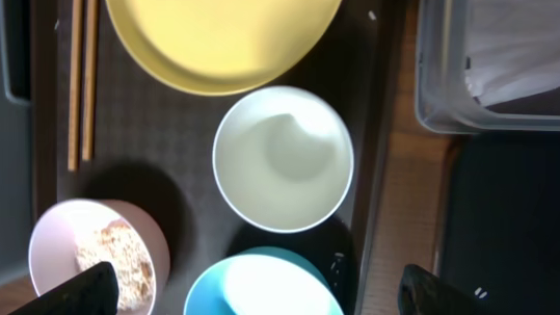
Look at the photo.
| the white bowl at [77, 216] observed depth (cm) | 29.0 |
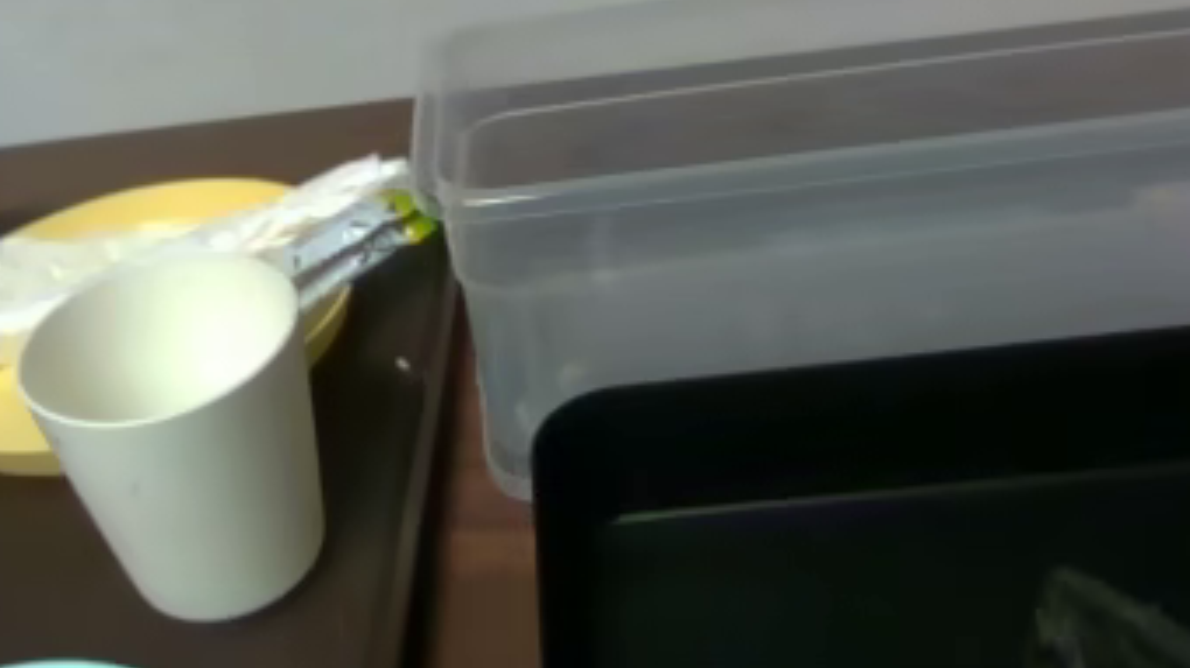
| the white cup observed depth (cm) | 33.0 |
